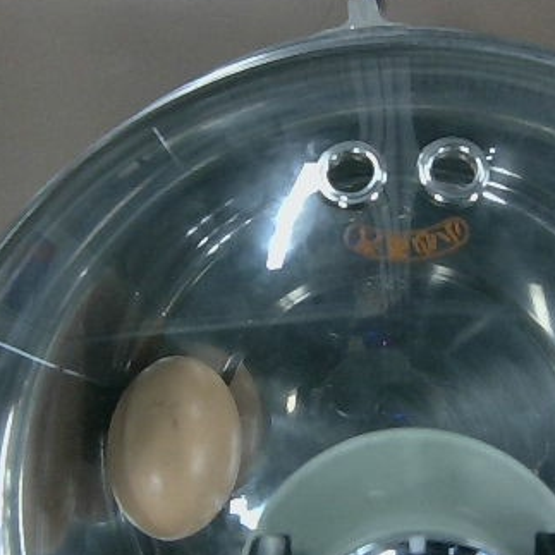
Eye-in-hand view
depth at the brown egg located at (174, 435) = 25 centimetres.
true width of the brown egg located at (174, 435) = 4 centimetres.
the lid camera distance = 27 centimetres.
